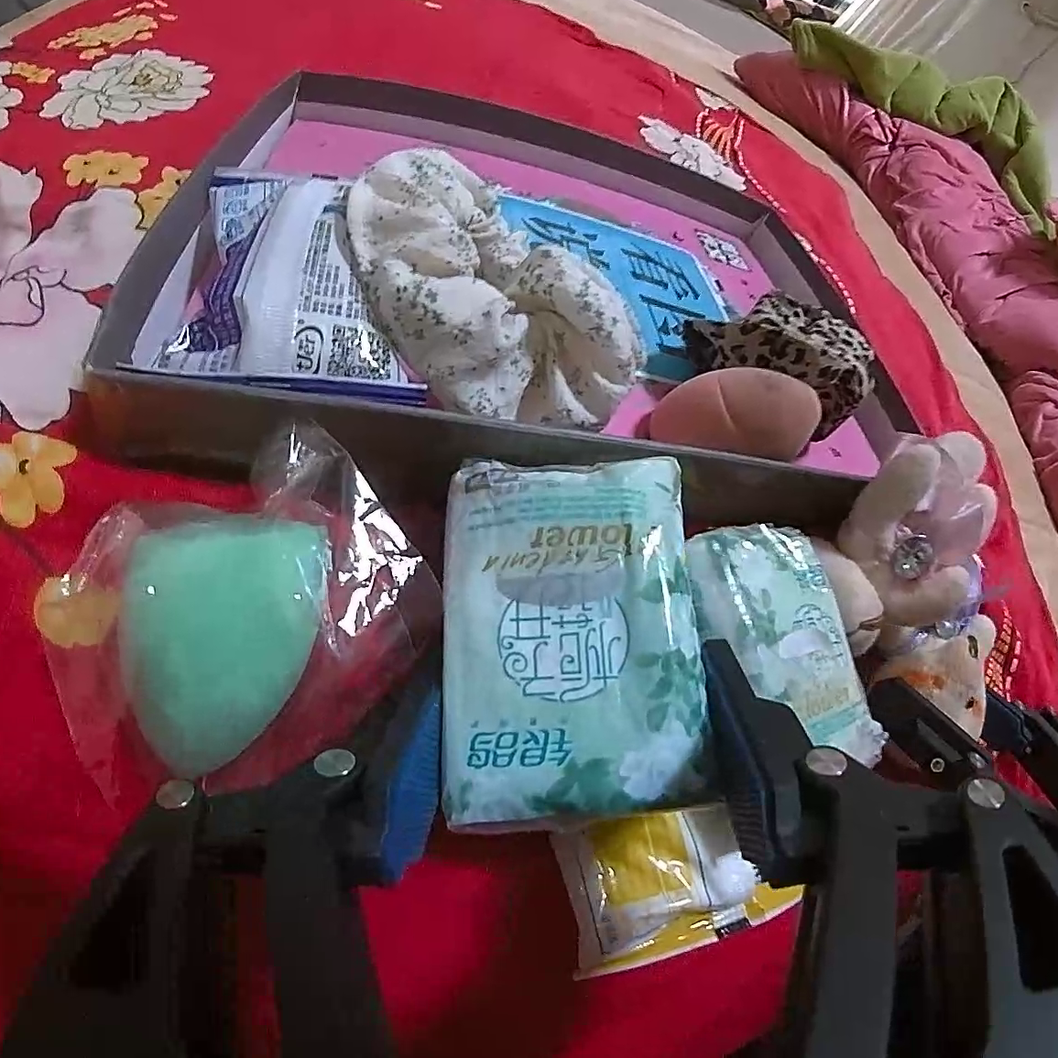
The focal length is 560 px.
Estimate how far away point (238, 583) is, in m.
0.08
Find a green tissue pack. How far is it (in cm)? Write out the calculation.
Pixel: (566, 647)
Endpoints: (443, 644), (702, 640)
Apparent span = √((702 - 443)² + (644 - 640)²) = 259 px
Physical span ≈ 4.9 cm
Distance = focal length · physical span / apparent span = 560 · 4.9 / 259 = 10.6 cm
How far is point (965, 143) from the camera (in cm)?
71.4
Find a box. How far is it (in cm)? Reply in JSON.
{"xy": [425, 431], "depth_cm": 11.6}
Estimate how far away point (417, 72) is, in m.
0.28
